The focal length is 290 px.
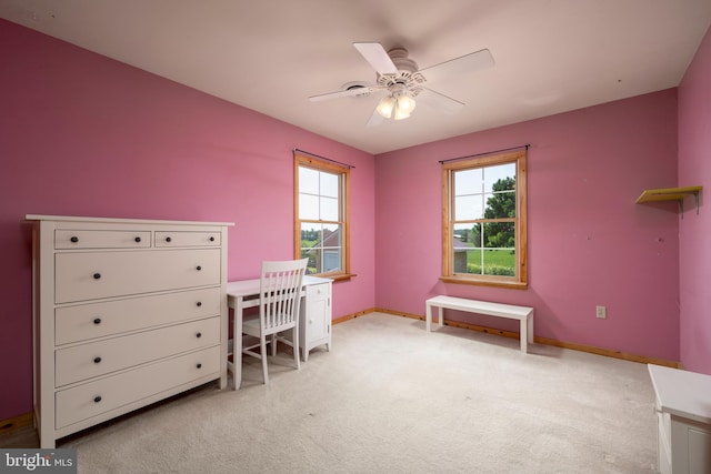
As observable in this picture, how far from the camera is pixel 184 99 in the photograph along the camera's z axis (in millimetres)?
2635

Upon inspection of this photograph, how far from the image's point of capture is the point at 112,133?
2238 mm

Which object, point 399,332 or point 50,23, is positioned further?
point 399,332

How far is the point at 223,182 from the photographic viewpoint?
9.55 ft

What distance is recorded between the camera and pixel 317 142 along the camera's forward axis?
3.88 m

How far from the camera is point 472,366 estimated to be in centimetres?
275

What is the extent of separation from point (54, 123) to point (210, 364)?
202cm

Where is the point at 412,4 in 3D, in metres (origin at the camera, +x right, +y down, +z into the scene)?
(0.34, -1.37, 1.72)

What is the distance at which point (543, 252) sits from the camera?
11.0ft

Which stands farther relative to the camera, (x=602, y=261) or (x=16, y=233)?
(x=602, y=261)

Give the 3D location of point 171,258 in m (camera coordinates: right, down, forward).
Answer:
(-1.32, 0.15, 2.09)

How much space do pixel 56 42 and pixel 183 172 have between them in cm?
110

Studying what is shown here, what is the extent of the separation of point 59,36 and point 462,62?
8.82 feet

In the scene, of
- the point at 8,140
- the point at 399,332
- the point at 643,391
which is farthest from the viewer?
the point at 399,332

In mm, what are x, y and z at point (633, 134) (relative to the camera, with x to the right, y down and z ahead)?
(2720, -999, 2855)

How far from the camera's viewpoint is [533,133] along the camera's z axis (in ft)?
11.2

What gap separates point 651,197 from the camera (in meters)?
2.54

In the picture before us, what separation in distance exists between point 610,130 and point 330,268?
3547mm

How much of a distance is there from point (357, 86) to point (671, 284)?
3.42 meters

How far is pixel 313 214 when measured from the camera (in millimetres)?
3982

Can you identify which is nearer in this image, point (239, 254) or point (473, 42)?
point (473, 42)

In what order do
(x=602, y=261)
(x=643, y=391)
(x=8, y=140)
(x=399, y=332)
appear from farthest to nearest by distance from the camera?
(x=399, y=332) → (x=602, y=261) → (x=643, y=391) → (x=8, y=140)

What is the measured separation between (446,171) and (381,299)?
2.21 m
